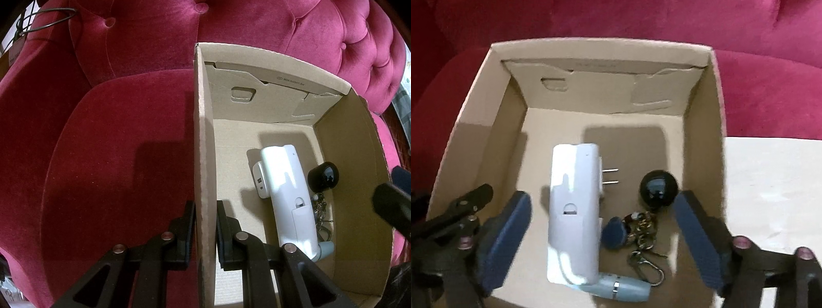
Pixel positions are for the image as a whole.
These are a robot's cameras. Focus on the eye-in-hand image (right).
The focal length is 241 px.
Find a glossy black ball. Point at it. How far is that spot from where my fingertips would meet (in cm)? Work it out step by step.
Where the fingertips would meet: pixel (605, 195), depth ≈ 12.9 cm
Glossy black ball: pixel (658, 188), depth ≈ 20.7 cm
Ahead = object depth - fingertip depth = 20.7 - 12.9 = 7.8 cm
Right of the fingertips ≈ 4.7 cm
Down from the fingertips ≈ 1.6 cm
Total distance = √(ahead² + right² + down²) = √(7.8² + 4.7² + 1.6²) = 9.2 cm
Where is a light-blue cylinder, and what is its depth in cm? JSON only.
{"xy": [623, 287], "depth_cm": 17.9}
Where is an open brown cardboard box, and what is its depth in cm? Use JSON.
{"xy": [714, 133], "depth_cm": 16.2}
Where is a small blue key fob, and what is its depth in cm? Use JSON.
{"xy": [614, 233], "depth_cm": 21.7}
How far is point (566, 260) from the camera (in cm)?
18.0
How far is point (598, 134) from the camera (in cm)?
28.2
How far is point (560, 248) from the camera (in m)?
0.18
